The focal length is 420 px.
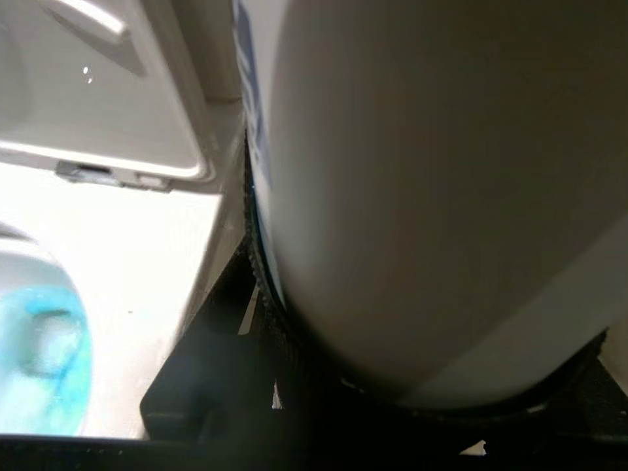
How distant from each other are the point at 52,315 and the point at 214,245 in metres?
0.303

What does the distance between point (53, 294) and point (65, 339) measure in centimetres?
7.0

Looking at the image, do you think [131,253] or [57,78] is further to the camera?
[131,253]

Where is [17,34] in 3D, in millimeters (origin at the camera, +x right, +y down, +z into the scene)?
(-166, -112, 242)

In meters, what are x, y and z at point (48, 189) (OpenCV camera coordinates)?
(-0.236, -0.041, 0.384)

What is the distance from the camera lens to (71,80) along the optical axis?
0.271m

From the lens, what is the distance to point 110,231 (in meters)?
0.377

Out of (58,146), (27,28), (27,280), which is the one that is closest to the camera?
(27,28)

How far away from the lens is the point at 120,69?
10.10 inches

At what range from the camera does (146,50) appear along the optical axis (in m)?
0.240

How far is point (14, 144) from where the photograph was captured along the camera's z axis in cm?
35.0

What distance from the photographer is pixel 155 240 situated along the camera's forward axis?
376 mm

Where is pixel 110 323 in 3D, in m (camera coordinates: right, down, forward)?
(-0.170, 0.074, 0.359)

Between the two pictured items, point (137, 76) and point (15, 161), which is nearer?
point (137, 76)

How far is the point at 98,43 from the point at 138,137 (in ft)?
0.274

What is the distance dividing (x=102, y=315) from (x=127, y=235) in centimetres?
7.1

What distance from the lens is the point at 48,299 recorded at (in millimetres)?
522

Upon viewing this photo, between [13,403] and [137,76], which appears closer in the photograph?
[137,76]

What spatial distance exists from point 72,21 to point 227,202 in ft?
0.643

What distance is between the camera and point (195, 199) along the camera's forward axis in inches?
15.20

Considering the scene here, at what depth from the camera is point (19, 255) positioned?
442 millimetres

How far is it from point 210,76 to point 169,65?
0.070 m

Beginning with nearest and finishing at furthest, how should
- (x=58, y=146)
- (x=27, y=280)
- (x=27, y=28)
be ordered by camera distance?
(x=27, y=28) → (x=58, y=146) → (x=27, y=280)
